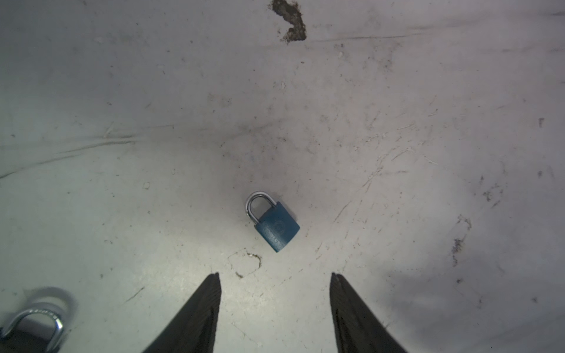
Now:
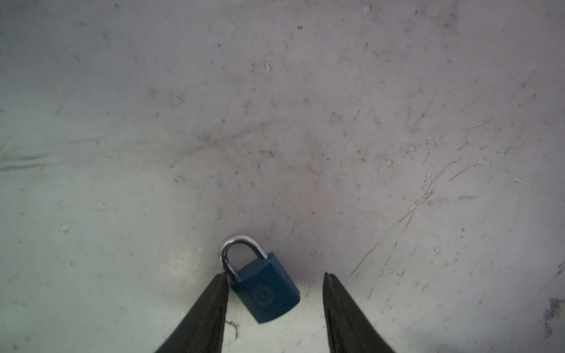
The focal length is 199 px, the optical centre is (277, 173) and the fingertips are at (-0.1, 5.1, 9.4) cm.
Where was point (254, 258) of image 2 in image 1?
[269, 206]
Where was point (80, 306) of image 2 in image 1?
[152, 243]
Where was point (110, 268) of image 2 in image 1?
[176, 215]
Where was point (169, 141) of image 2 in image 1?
[220, 128]
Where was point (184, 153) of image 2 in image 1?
[229, 137]
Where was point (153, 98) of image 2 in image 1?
[211, 100]
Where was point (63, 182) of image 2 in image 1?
[147, 154]
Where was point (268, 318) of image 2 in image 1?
[282, 243]
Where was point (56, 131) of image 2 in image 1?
[145, 119]
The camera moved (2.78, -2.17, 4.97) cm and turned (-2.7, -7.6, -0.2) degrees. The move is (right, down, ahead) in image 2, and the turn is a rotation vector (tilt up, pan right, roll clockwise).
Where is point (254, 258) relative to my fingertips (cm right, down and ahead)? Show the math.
Match in image 1: (269, 206)
Lens distortion: small
With the camera's turn undone = (269, 206) rotated by (2.7, 7.6, 0.2) degrees = (295, 197)
Parallax in y = 197 - 258 = -61 px
Pixels from centre = 197 - 173 = 24 px
Depth = (focal length × move down - pixels from centre × move ahead) / parallax = (199 × (-2.17) - 24 × 4.97) / (-61) = (-431.83 - 119.28) / (-61) = -551.11 / (-61) = 9.0 cm
Right of the camera ≈ -1.0 cm
Down from the camera ≈ 3.6 cm
From the fingertips = (right, down, depth) - fingertips = (-1.0, 3.6, 9.0) - (-0.1, 5.1, 9.4) = (-0.9, -1.5, -0.4) cm
Would closing now pinch that exact spot? maybe
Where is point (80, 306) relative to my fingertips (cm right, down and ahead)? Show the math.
Match in image 1: (152, 243)
Lens distortion: small
With the camera's turn undone = (152, 243) rotated by (2.7, 7.6, 0.2) degrees = (187, 228)
Parallax in x = 187 - 80 = 107 px
Pixels from centre = 187 - 277 = -90 px
Depth = (focal length × move right - pixels from centre × move ahead) / parallax = (199 × 2.78 - (-90) × 4.97) / 107 = (553.22 - (-447.3)) / 107 = 1000.52 / 107 = 9.4 cm
Right of the camera ≈ -9.3 cm
Down from the camera ≈ 5.9 cm
From the fingertips = (right, down, depth) - fingertips = (-9.3, 5.9, 9.4) - (-0.1, 5.1, 9.4) = (-9.2, 0.8, 0.0) cm
Would closing now pinch that exact spot? no
